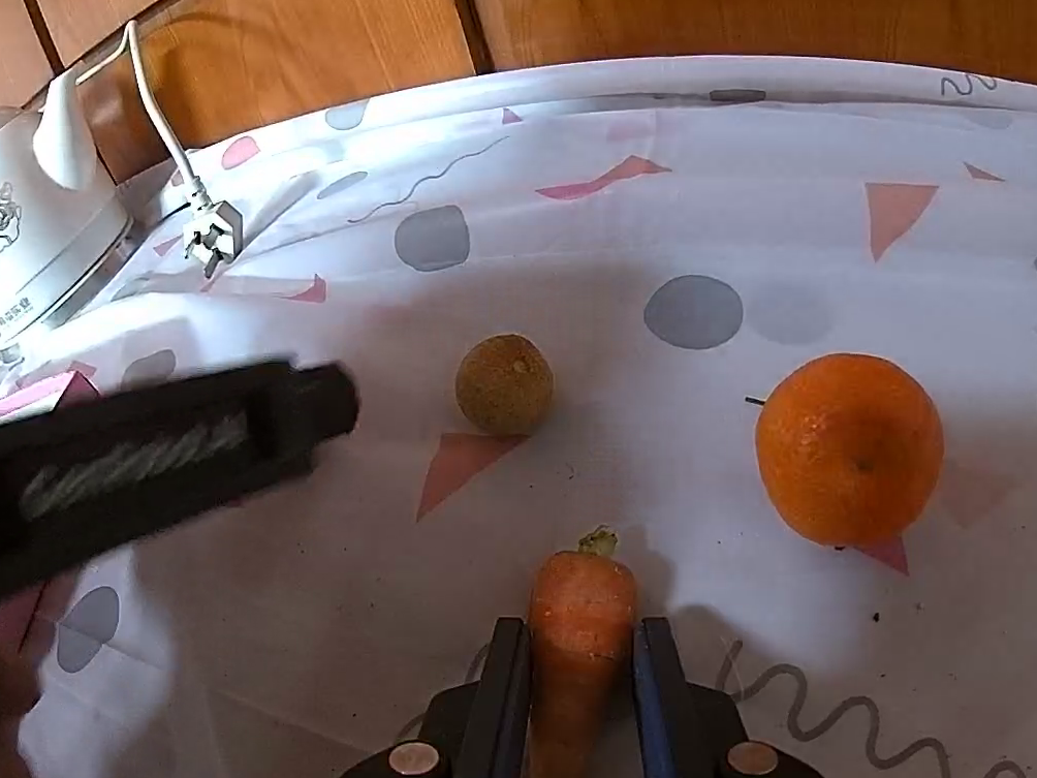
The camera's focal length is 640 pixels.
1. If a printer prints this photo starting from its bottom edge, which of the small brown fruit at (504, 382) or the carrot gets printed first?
the carrot
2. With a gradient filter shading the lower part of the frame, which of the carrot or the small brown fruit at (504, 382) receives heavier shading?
the carrot
